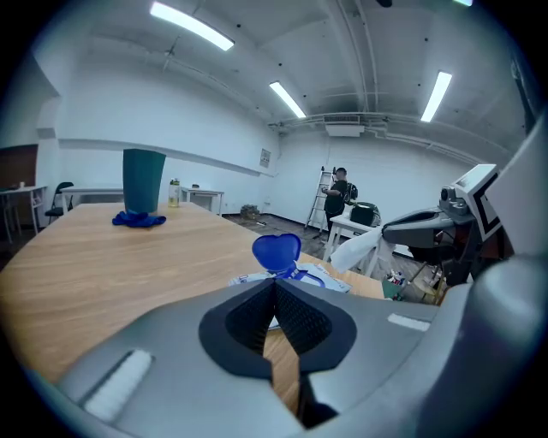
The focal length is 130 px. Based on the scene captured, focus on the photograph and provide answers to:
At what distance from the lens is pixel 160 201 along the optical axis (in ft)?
6.745

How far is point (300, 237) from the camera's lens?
2.853 m

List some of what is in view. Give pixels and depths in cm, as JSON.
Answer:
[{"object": "pack", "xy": [318, 276], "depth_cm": 23.4}]

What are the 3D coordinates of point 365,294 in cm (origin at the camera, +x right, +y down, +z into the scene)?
(20.1, 17.4, 22.1)

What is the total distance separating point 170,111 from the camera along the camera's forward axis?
1642mm

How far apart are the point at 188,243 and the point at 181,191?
8.727ft

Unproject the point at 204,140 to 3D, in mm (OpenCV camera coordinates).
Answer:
(-1496, -1626, 2393)

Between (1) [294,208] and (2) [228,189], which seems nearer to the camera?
(2) [228,189]

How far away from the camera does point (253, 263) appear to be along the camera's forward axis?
0.304m

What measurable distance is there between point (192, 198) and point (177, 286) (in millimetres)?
2917

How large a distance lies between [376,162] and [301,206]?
8.060 ft

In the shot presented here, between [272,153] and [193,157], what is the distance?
263.3 cm

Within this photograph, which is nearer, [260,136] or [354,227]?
[354,227]

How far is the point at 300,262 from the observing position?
34.4cm

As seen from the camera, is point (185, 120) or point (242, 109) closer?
point (185, 120)

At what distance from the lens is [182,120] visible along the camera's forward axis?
1887 millimetres

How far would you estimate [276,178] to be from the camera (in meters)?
4.521

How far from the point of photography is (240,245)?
1.266 ft
